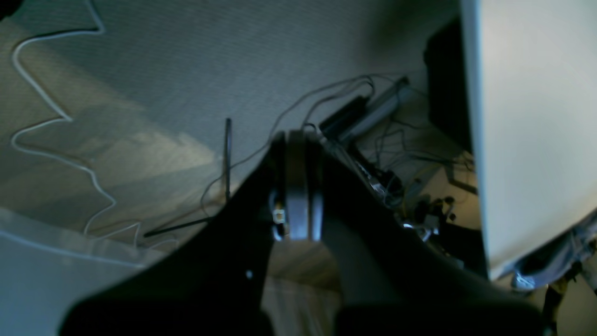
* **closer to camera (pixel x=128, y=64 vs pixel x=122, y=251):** Pixel x=128, y=64.
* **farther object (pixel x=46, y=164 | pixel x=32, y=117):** Pixel x=46, y=164.
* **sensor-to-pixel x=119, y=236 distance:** 124.4 centimeters.
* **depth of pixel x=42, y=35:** 62.4 centimeters.
